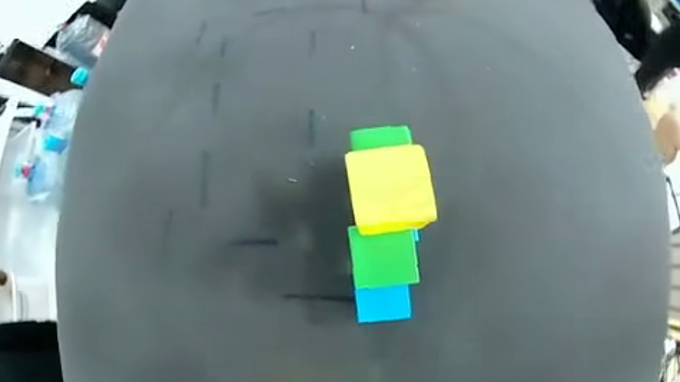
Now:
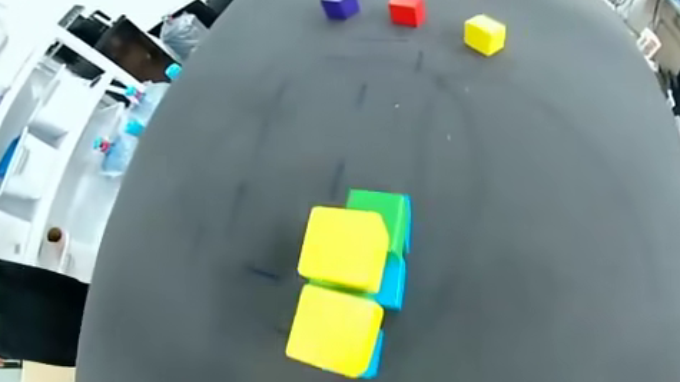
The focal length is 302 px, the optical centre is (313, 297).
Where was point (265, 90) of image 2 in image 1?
[203, 56]
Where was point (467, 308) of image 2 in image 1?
[472, 229]
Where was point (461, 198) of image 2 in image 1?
[441, 126]
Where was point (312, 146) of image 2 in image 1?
[274, 100]
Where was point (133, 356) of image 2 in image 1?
[132, 374]
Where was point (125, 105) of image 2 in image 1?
[36, 124]
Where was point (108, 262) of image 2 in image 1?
[71, 283]
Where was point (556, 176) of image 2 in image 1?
[520, 97]
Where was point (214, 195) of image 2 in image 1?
[175, 174]
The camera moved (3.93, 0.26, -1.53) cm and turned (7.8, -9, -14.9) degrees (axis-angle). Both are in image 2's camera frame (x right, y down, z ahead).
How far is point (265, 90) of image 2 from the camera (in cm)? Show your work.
Same point in image 1: (203, 56)
Lens distortion: too large to triangulate
Estimated depth ≈ 25.8 cm
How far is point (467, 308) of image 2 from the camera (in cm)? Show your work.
Same point in image 1: (472, 229)
Lens distortion: too large to triangulate
Estimated depth ≈ 17.9 cm
